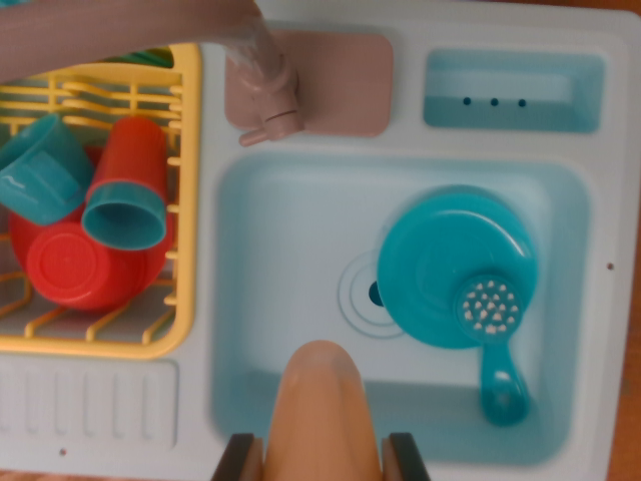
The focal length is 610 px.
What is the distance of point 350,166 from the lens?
37.9 cm

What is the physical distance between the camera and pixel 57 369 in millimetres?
340

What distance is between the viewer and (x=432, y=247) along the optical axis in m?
0.386

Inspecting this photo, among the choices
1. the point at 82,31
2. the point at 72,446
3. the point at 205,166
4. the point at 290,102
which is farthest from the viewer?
the point at 72,446

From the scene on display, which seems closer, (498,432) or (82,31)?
(82,31)

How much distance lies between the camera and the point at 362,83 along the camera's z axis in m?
0.309

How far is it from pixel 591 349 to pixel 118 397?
26.2 centimetres

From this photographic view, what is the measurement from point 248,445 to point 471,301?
0.255 meters

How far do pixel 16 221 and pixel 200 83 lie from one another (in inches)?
5.89

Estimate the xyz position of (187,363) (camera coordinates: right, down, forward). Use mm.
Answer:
(-76, 64, 340)

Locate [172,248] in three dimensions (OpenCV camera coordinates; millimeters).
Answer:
(-89, 0, 361)

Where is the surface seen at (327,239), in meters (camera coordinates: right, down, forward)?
(0.002, -0.005, 0.393)

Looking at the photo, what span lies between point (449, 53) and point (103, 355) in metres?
0.248

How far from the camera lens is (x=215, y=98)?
323 mm

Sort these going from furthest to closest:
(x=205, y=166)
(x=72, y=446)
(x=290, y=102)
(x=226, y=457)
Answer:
(x=72, y=446)
(x=205, y=166)
(x=290, y=102)
(x=226, y=457)

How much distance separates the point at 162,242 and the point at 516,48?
22.4 centimetres

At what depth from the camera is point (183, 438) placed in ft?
1.131

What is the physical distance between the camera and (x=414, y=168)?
37.3 cm

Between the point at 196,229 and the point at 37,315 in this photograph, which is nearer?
the point at 196,229

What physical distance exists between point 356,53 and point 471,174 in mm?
118

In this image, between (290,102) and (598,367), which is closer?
(290,102)

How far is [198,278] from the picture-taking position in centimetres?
33.4

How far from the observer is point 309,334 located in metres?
0.399
